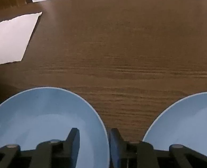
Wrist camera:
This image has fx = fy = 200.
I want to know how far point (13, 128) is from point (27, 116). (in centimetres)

2.1 cm

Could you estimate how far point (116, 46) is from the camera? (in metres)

0.267 m

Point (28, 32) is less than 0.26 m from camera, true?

no

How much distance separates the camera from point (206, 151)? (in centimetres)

15.4 cm

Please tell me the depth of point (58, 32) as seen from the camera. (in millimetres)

312 mm

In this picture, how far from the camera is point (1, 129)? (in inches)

7.5 in

